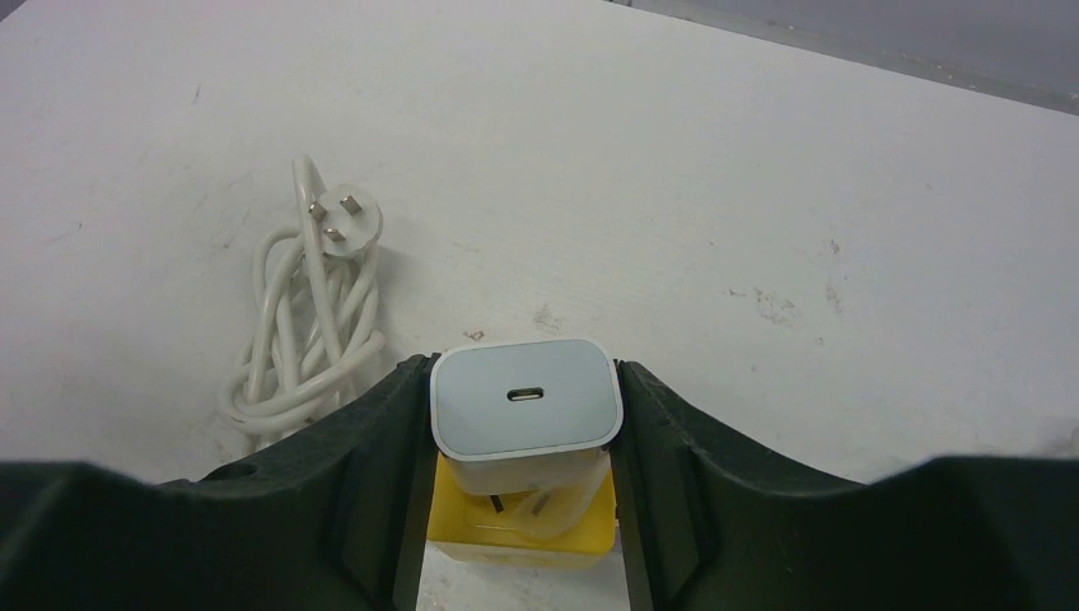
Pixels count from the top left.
The span of the white charger block at x=526, y=397 from edge to edge is 4.2 centimeters.
